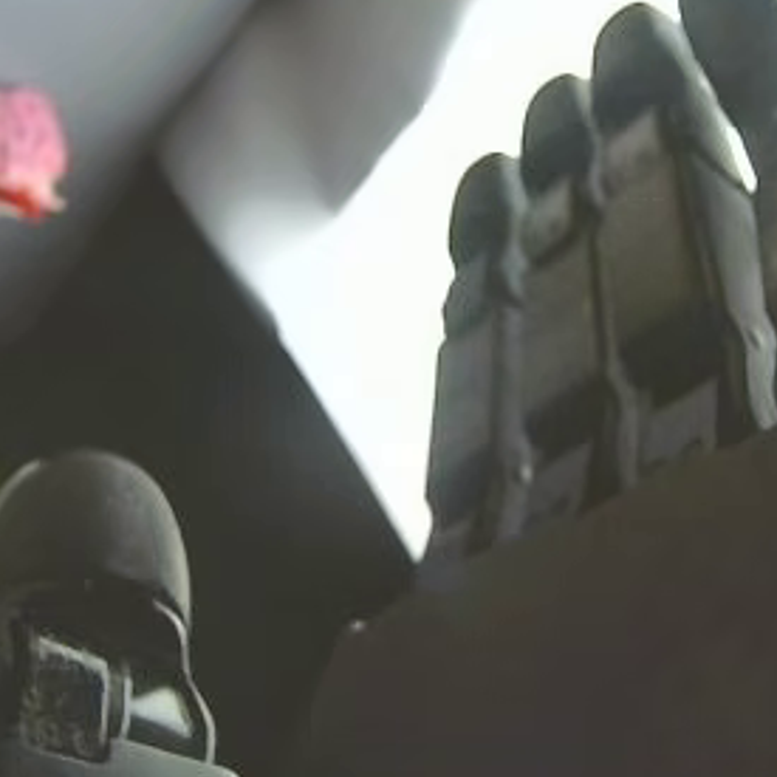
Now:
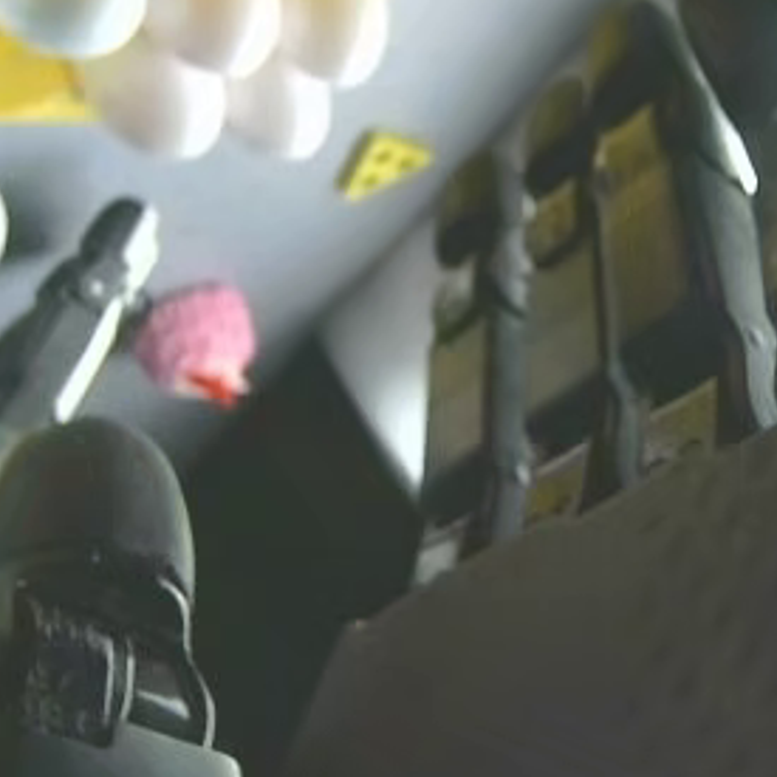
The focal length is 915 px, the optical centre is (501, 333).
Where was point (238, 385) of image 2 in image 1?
[51, 201]
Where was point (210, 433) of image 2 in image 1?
[47, 272]
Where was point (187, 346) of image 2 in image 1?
out of view
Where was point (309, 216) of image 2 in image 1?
out of view
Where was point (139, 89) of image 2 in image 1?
out of view
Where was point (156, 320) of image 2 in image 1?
out of view
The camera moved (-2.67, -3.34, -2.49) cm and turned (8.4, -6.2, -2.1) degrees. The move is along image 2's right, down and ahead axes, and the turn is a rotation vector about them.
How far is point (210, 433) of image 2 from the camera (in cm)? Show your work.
In image 1: (47, 272)
Lens distortion: small
Corrected for the turn = (47, 272) rotated by (-8.4, 6.2, 2.1) degrees = (165, 392)
Disparity in x = 165 - 210 = -45 px
Pixels from centre = 165 - 501 = -336 px
Depth = (focal length * move right - pixels from centre * move ahead) / disparity = (915 * (-2.67) - (-336) * (-2.49)) / (-45) = (-2443.05 - 836.64) / (-45) = -3279.69 / (-45) = 72.9 cm
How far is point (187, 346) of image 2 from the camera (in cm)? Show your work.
In image 1: out of view, so can't triangulate
Estimated depth ≈ 47.9 cm
